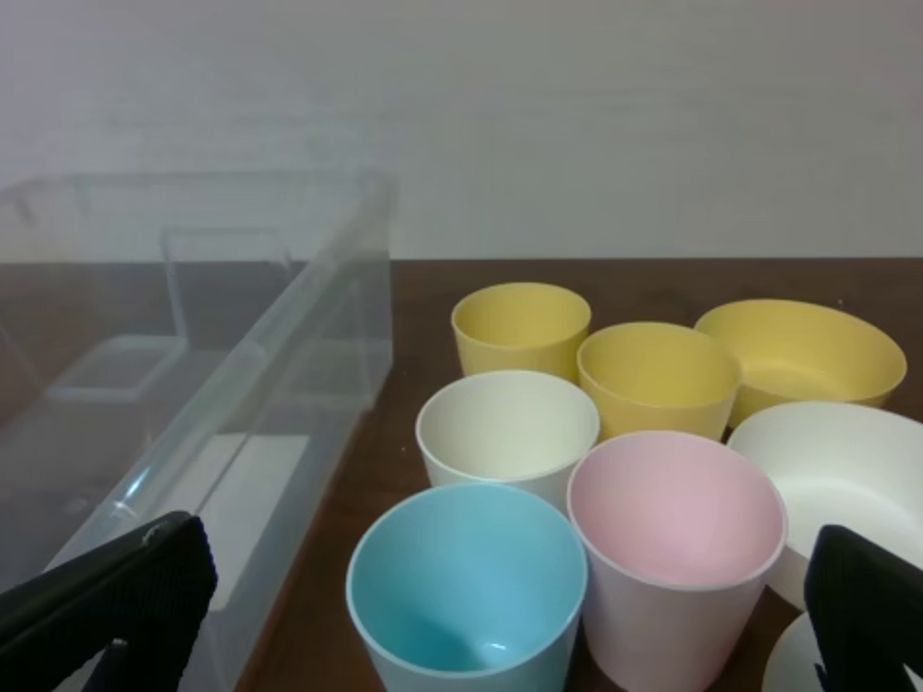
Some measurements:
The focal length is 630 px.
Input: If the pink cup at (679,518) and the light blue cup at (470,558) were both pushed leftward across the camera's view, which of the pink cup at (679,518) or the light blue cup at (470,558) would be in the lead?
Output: the light blue cup
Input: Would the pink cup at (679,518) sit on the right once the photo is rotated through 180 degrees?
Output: no
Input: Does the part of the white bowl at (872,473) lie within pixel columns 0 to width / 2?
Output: no
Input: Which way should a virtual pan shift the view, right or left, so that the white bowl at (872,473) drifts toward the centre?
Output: right
